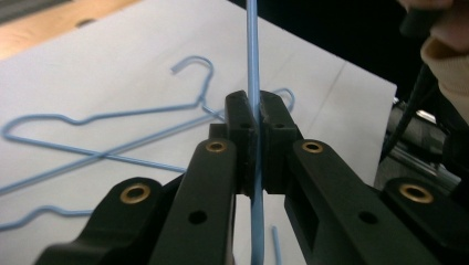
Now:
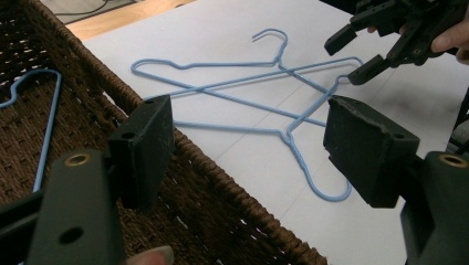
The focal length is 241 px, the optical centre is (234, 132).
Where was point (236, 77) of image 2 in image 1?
[150, 130]
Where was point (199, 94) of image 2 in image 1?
[101, 161]
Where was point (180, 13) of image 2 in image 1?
[81, 38]
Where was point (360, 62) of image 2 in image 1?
[291, 95]
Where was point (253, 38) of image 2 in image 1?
[173, 70]
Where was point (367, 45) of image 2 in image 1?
[300, 69]
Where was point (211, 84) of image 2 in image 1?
[118, 146]
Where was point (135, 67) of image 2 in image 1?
[9, 131]
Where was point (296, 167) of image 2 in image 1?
hidden
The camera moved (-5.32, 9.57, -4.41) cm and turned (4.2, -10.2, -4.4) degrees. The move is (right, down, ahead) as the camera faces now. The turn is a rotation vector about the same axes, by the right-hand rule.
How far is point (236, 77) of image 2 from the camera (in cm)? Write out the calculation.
In image 1: (150, 130)
Lens distortion: small
Without the rotation = (150, 130) rotated by (-4.2, 10.2, 4.4) degrees = (195, 143)
Parallax in y = 143 − 77 = 66 px
Pixels from centre = 143 − 132 = 11 px
Depth = (focal length × move down − pixels from centre × move ahead) ÷ parallax = (241 × 9.57 − 11 × (-4.41)) ÷ 66 = (2306.37 − (-48.51)) ÷ 66 = 2354.88 ÷ 66 = 35.7 cm
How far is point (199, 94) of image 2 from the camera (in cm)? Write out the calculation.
In image 1: (101, 161)
Lens distortion: small
Without the rotation = (101, 161) rotated by (-4.2, 10.2, 4.4) degrees = (149, 168)
Parallax in y = 168 − 94 = 74 px
Pixels from centre = 168 − 132 = 36 px
Depth = (focal length × move down − pixels from centre × move ahead) ÷ parallax = (241 × 9.57 − 36 × (-4.41)) ÷ 74 = (2306.37 − (-158.76)) ÷ 74 = 2465.13 ÷ 74 = 33.3 cm
